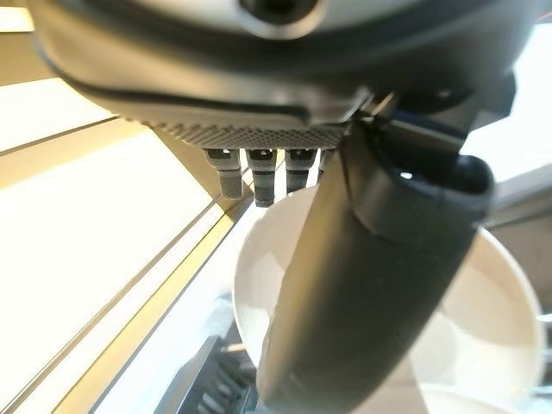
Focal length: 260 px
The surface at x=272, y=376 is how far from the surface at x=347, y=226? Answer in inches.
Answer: 2.3 in.
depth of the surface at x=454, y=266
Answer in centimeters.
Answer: 5.3 cm.
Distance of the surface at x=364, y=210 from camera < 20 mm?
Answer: No.
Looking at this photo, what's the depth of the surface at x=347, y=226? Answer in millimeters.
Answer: 54 mm.
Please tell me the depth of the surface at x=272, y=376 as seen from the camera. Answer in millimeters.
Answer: 84 mm.
